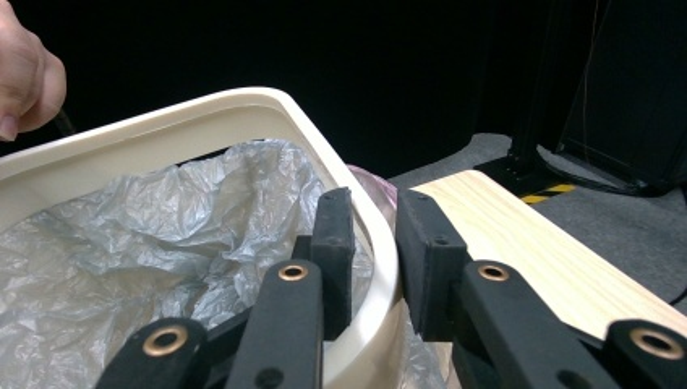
> camera-to-spot at pixel (x=477, y=112) minus camera-to-spot at pixel (x=308, y=65) (centimeters)? Tell me briefly.
It's 49 cm farther away.
> camera-to-spot at pixel (x=660, y=102) minus camera-to-spot at pixel (x=115, y=248) (centimeters)? Tell me briefly.
It's 107 cm farther away.
> camera-to-spot at pixel (x=428, y=125) minus camera-to-spot at pixel (x=60, y=315) (centimeters)? Tell me briefly.
It's 134 cm farther away.
> is the camera less than 200 cm away from the spot at pixel (x=590, y=230)
True or false?
true
> Give an estimate of the distance between the spot at pixel (x=428, y=125) and the spot at pixel (x=308, y=65). (in centimeters) Tell me briefly.
Just about 60 cm.
> I'm wondering how far the spot at pixel (x=477, y=112) is from the spot at pixel (x=60, y=315). (in centimeters) Tell me briefly.
approx 174 cm
